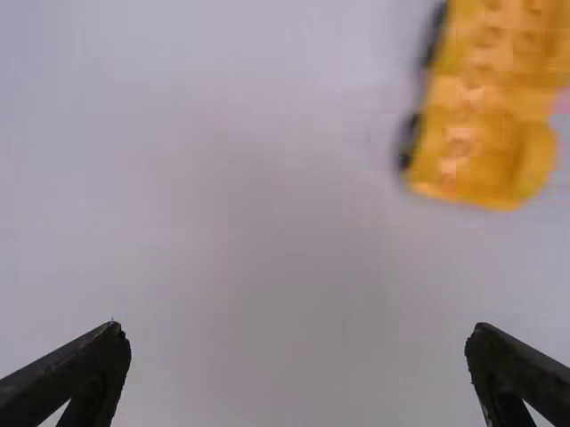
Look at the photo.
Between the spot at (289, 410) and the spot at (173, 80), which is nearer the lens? spot at (173, 80)
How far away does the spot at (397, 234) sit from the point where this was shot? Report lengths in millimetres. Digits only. 185
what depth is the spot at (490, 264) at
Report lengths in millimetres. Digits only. 181
